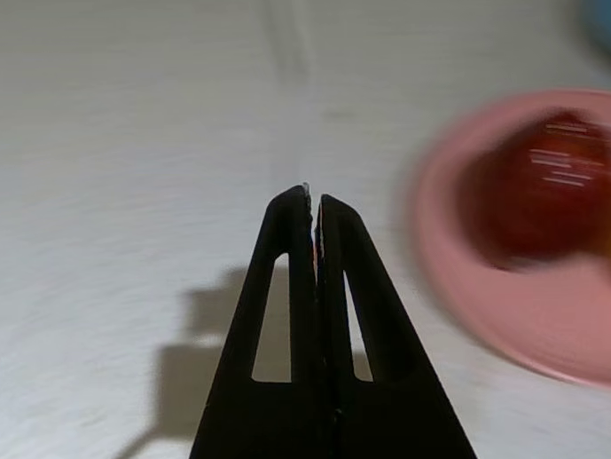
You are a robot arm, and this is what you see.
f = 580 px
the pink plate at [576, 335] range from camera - 12.4 inches
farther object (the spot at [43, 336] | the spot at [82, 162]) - the spot at [82, 162]
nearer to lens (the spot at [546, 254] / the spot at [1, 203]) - the spot at [546, 254]
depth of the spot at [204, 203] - 14.7 inches
